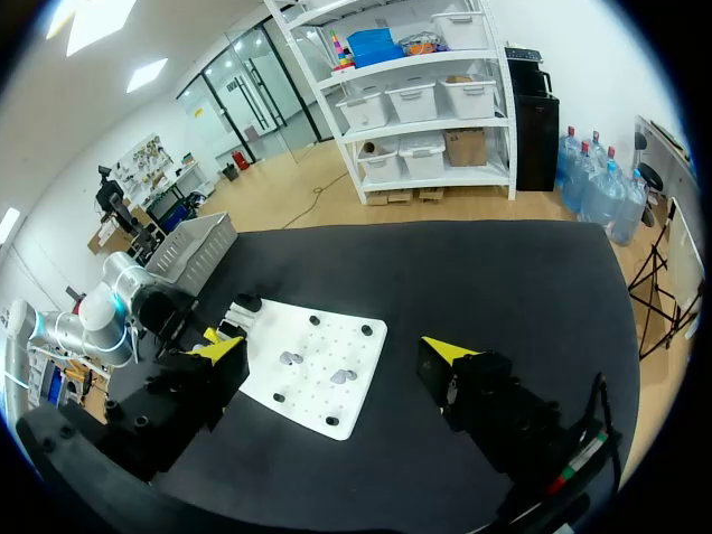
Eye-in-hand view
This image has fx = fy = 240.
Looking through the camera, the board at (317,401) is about 10 inches away.
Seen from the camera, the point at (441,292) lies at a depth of 12 inches.
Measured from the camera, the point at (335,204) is 79 inches away.
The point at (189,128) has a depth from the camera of 132 inches.
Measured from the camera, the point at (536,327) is 9 inches away.
